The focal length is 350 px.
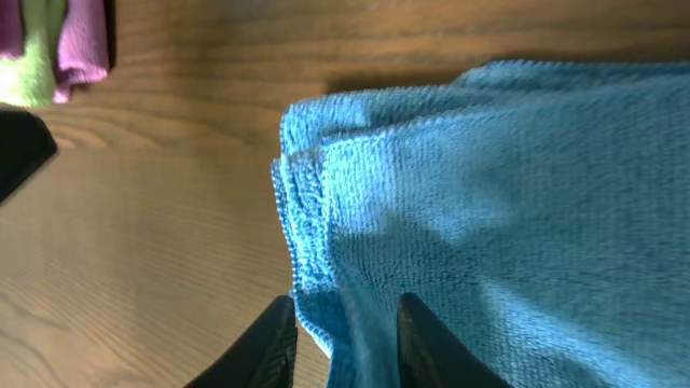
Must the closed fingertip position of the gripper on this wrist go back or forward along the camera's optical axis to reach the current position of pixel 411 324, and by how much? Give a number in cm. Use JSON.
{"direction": "back", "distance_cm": 1.8}

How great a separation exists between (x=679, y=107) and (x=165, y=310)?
0.292 m

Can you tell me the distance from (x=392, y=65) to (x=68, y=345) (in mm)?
412

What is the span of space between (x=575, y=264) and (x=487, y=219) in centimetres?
2.9

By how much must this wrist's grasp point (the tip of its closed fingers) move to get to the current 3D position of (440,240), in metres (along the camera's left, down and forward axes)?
(-0.033, -0.019, 0.023)

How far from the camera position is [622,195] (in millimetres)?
101

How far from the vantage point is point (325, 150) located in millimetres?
122

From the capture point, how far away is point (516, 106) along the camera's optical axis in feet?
0.352

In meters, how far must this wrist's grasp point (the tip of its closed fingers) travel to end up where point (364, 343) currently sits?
0.029

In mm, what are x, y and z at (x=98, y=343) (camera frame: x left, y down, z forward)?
(220, 136, 313)

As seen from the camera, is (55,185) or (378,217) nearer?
(378,217)

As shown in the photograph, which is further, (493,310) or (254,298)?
(254,298)

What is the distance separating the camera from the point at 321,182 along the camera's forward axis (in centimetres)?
12.4

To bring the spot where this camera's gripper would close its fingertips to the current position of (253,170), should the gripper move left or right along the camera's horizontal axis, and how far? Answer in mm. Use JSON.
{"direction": "left", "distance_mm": 50}

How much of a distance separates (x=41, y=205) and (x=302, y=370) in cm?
34.8

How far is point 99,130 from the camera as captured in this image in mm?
288

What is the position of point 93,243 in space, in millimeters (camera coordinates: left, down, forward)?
(219, 45, 306)

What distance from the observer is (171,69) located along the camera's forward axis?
233mm

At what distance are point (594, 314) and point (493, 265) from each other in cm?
3.1

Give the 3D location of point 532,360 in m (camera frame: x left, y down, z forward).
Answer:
(-0.062, 0.055, 0.113)

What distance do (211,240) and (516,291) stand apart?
176mm

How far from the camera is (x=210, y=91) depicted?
0.701ft

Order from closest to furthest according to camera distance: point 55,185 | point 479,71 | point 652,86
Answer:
1. point 652,86
2. point 479,71
3. point 55,185

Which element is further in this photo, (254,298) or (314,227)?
(254,298)

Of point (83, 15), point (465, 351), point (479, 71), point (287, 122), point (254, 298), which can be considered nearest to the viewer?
point (465, 351)

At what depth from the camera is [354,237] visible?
123 millimetres

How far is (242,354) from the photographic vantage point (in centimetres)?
6.3
